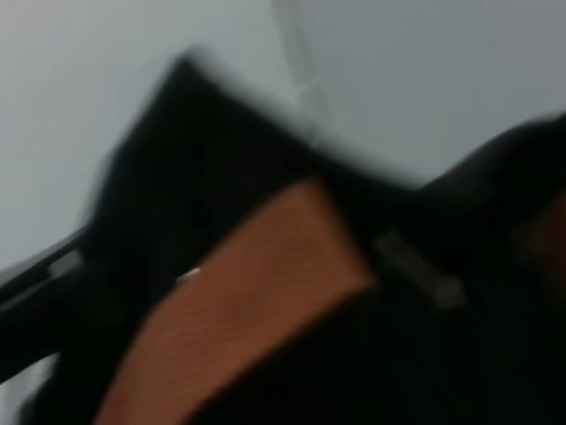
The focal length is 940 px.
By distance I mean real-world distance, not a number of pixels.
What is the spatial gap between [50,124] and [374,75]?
0.27 m

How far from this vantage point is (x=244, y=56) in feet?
2.80

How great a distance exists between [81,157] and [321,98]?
218mm

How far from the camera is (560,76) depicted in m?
0.59

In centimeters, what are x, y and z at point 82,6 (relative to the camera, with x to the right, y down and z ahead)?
(-16.8, -17.3, 79.8)

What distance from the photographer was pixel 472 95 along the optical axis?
26.42 inches

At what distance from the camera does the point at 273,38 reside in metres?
0.87

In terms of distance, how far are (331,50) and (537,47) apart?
0.25 metres

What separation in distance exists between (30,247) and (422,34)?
0.35 m

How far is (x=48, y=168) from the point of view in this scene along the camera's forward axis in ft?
2.53

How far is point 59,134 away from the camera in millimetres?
779

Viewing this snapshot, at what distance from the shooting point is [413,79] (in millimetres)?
730

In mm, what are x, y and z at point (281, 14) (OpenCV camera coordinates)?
(-1, -181, 864)

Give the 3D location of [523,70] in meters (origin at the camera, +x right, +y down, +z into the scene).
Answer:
(0.158, -0.093, 0.622)

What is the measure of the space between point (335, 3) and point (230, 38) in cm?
10.7

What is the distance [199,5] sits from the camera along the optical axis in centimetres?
84.0

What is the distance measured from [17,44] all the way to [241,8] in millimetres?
203

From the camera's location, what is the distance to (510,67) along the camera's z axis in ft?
2.08
